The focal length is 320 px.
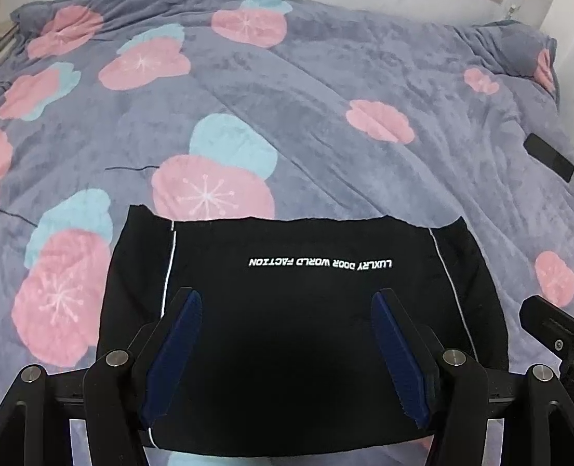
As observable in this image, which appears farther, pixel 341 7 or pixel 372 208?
pixel 341 7

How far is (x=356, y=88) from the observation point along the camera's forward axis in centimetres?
64.8

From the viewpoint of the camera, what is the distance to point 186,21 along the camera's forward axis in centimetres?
71.0

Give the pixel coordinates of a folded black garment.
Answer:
(301, 332)

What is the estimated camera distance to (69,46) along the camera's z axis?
65.5 cm

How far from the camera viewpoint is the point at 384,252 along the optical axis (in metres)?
0.407

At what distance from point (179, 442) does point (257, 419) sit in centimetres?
9.4

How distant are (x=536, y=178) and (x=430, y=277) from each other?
0.449 metres

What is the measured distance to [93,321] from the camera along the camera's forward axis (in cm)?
37.2

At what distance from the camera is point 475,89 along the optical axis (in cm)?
68.9

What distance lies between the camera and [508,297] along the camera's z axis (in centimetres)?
44.3

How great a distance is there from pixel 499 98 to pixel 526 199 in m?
0.322

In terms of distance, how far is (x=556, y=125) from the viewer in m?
0.619

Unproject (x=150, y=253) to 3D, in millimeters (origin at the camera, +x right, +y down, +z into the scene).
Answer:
(-168, 27, 372)

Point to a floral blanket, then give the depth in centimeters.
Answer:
(322, 104), 60.9 centimeters

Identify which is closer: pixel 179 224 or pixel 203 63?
pixel 179 224

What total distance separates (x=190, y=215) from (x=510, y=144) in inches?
28.39

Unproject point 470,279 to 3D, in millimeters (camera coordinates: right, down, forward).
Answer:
(250, 67, 388)

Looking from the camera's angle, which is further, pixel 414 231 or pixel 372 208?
pixel 372 208
